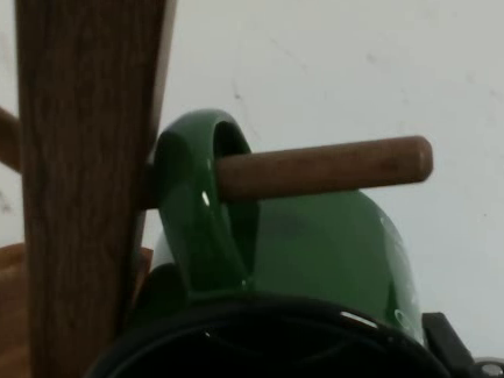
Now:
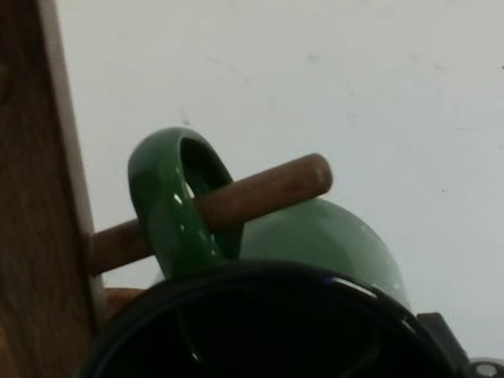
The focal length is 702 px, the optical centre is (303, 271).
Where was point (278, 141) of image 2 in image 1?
[326, 129]
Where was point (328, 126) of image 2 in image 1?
[378, 125]
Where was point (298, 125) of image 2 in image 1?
[348, 117]
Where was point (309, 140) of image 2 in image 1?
[356, 134]
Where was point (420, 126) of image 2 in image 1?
[468, 145]
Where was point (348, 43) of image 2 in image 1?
[408, 50]
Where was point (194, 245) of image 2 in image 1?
moved
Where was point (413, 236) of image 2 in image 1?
[448, 251]
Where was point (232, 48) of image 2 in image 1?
[293, 28]
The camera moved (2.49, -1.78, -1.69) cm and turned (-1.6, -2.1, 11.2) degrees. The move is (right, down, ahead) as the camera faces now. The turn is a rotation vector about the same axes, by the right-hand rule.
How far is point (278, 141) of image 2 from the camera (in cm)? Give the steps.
In image 1: (326, 129)
Lens distortion: small
Without the rotation = (326, 129) rotated by (1.6, 2.1, -11.2) degrees = (322, 104)
Parallax in x = 322 - 278 = 44 px
Pixels from centre = 322 - 303 = 19 px
Depth = (focal length * move right - pixels from centre * move ahead) / parallax = (702 * 2.49 - 19 * (-1.69)) / 44 = (1747.98 - (-32.11)) / 44 = 1780.09 / 44 = 40.5 cm
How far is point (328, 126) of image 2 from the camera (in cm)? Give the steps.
In image 1: (378, 125)
Lens distortion: small
Without the rotation = (378, 125) rotated by (1.6, 2.1, -11.2) degrees = (372, 89)
Parallax in x = 372 - 328 = 44 px
Pixels from centre = 372 - 303 = 69 px
Depth = (focal length * move right - pixels from centre * move ahead) / parallax = (702 * 2.49 - 69 * (-1.69)) / 44 = (1747.98 - (-116.61)) / 44 = 1864.59 / 44 = 42.4 cm
